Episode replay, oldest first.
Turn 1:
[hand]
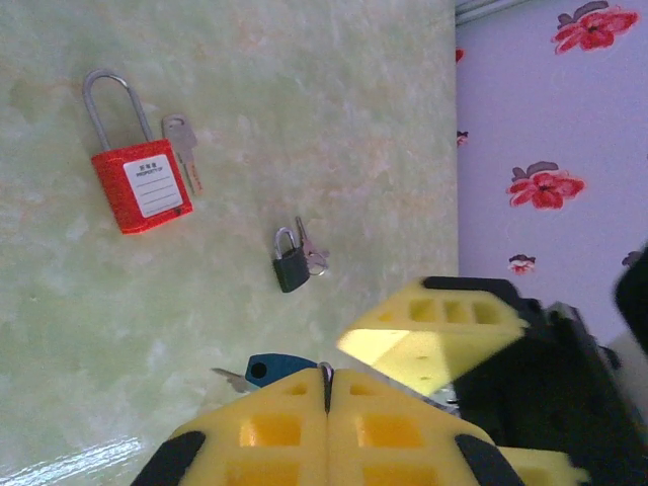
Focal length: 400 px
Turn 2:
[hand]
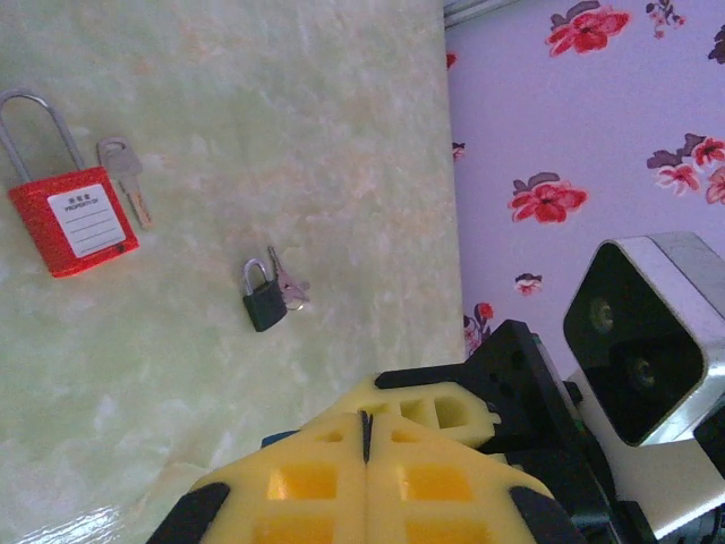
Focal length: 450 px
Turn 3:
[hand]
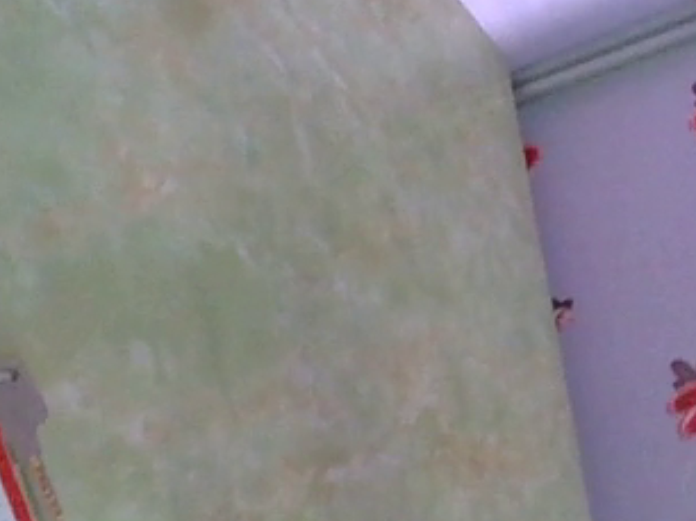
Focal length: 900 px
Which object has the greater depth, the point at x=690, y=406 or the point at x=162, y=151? point at x=690, y=406
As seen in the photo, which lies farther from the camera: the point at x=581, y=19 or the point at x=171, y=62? point at x=581, y=19
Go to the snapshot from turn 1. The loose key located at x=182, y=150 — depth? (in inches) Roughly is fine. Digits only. 10
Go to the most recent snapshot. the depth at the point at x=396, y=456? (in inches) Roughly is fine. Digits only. 19
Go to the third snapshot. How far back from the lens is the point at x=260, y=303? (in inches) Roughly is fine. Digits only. 16
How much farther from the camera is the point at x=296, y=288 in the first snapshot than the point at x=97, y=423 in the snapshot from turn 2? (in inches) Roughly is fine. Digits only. 4
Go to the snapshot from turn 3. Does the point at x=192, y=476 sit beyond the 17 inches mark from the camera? no
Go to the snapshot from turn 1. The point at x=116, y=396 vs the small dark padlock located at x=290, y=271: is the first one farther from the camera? no
